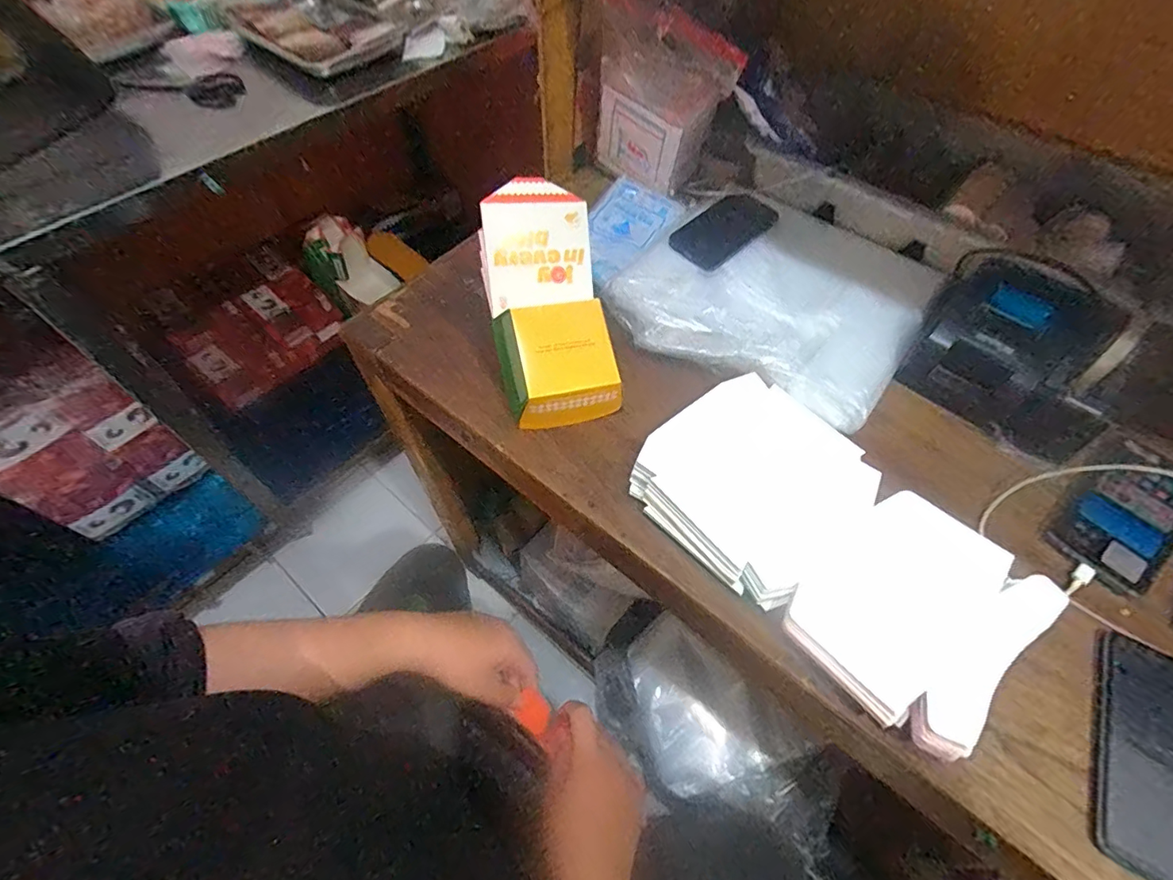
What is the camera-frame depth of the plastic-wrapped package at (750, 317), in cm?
60.9
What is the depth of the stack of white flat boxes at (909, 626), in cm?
41.8
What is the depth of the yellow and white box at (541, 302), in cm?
52.5
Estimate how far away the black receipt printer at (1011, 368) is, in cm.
51.3
